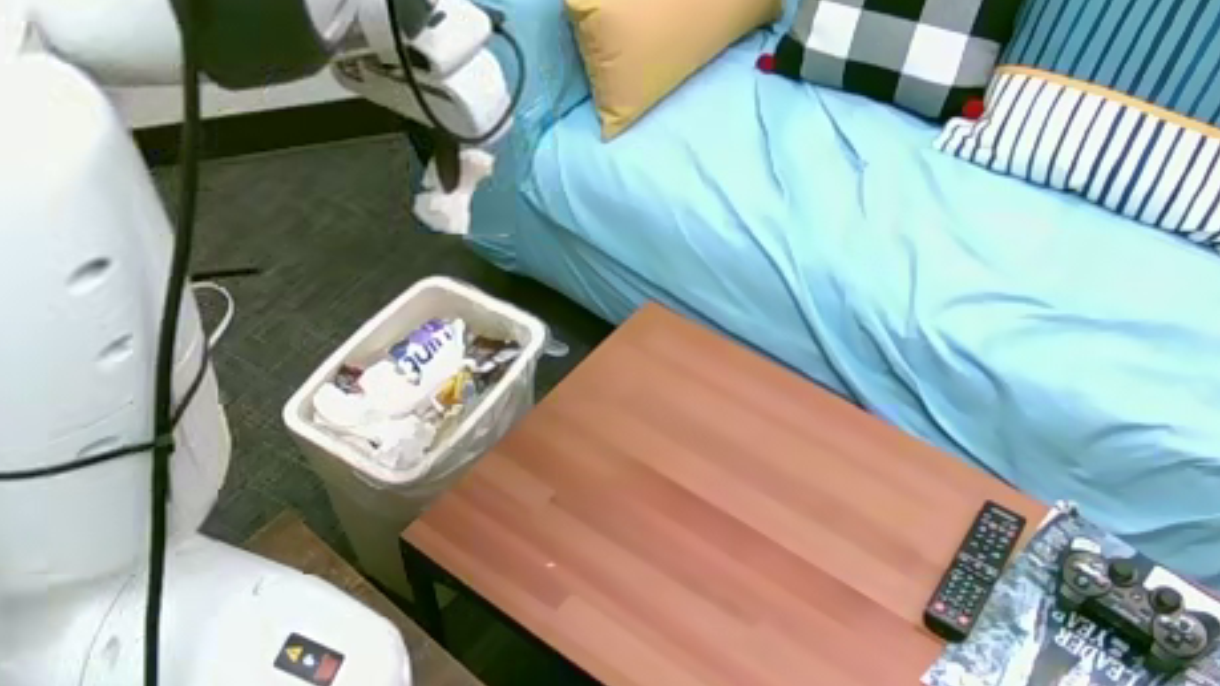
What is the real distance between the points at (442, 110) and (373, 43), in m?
0.155
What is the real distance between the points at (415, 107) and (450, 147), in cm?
5.5
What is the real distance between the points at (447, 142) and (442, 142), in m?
0.006
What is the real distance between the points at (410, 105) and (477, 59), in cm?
10.6
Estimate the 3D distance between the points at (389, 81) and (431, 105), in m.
0.052
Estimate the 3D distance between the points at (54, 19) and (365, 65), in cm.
60.1
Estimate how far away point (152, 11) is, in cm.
34.3
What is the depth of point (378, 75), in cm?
92.7
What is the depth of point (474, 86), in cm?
84.0
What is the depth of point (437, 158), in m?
0.980
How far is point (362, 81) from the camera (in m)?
0.953
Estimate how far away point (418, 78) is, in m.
0.889
